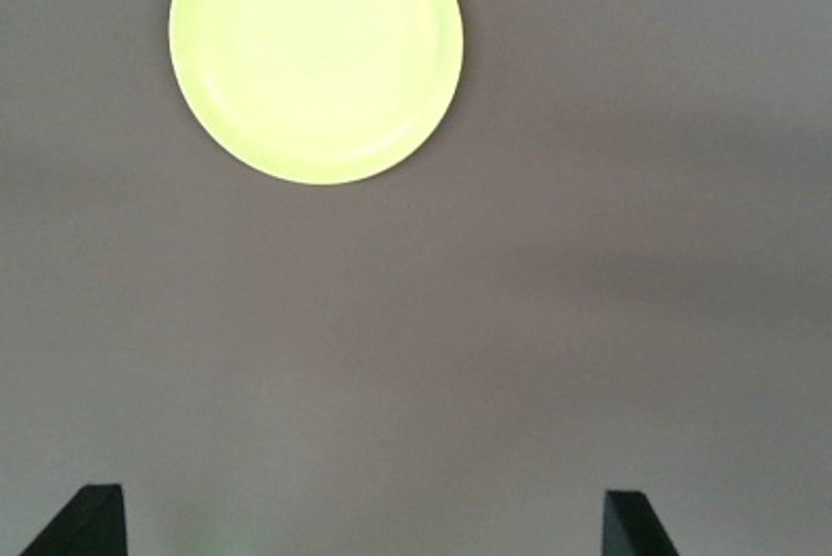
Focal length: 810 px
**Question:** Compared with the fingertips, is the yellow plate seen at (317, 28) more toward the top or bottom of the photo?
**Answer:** top

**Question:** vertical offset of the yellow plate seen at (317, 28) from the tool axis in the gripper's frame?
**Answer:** up 138 millimeters

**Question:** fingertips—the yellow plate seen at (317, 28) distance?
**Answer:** 408 millimeters

